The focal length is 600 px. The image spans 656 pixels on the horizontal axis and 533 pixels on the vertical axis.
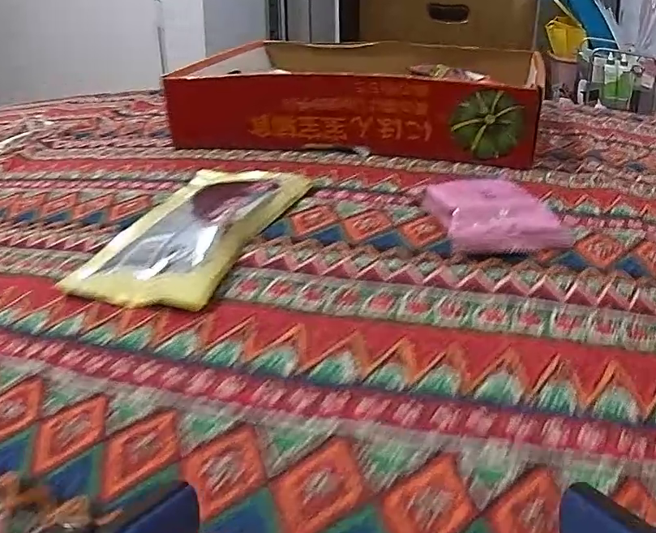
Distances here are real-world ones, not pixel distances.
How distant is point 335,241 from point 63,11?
3197 mm

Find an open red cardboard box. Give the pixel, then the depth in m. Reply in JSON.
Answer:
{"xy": [355, 120], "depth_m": 0.474}

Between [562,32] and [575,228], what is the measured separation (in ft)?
7.814

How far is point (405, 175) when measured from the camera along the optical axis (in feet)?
1.453

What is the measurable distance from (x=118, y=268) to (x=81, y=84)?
3.153 metres

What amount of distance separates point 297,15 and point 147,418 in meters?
4.206

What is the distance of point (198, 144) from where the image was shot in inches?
20.82

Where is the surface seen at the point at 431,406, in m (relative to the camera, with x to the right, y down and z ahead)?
(0.039, 0.052, 0.221)

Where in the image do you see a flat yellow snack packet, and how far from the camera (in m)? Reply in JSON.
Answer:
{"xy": [190, 242], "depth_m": 0.322}

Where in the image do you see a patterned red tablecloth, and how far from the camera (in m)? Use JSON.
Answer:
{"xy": [460, 380], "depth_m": 0.235}

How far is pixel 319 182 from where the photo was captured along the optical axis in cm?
43.5

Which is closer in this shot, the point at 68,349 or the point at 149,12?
the point at 68,349

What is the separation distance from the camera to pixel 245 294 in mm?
301

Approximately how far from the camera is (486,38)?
3.870ft

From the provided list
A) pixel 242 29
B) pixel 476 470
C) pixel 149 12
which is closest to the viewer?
pixel 476 470

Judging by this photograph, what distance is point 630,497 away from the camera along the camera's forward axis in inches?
6.80

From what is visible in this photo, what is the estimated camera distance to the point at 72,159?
21.47 inches

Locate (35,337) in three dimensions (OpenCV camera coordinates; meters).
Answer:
(-0.149, 0.032, 0.278)

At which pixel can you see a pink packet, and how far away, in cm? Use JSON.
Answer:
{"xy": [494, 214], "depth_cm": 33.4}

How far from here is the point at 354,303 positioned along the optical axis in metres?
0.290

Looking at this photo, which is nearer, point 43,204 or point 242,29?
point 43,204
